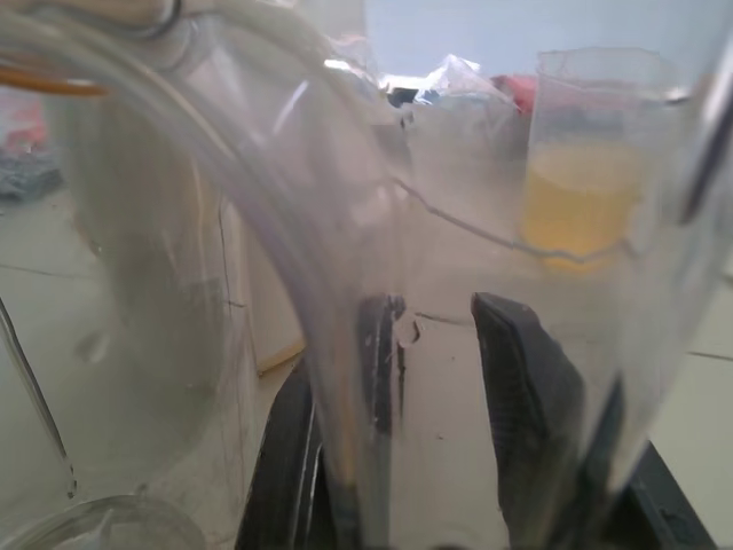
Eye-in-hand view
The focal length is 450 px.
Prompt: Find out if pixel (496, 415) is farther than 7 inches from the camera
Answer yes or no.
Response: No

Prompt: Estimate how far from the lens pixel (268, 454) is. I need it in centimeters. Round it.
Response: Roughly 6 centimeters

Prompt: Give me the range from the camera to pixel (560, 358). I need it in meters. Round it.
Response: Roughly 0.08 meters

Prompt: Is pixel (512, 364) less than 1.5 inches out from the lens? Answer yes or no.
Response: No

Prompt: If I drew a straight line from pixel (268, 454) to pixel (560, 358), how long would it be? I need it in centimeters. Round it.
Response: Roughly 5 centimeters

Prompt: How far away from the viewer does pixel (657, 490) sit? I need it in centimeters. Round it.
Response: Roughly 6 centimeters

